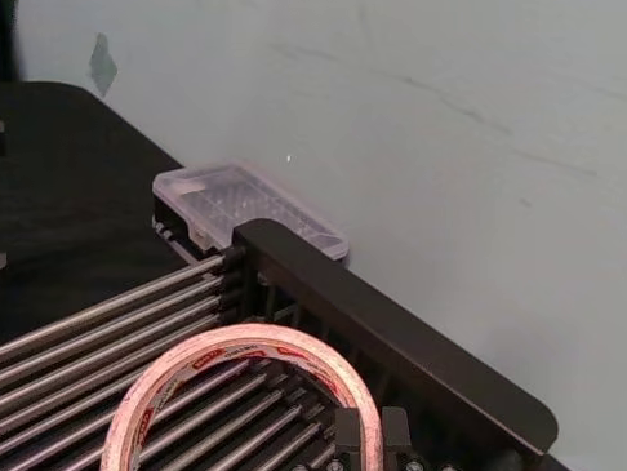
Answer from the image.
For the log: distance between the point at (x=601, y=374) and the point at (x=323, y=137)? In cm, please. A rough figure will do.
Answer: roughly 26 cm
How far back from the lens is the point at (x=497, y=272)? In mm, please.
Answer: roughly 322 mm
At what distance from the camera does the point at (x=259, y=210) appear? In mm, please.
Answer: roughly 421 mm
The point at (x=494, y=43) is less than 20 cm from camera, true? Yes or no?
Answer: no
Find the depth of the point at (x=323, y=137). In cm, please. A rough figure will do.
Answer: roughly 41 cm
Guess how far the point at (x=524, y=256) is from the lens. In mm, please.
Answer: roughly 305 mm
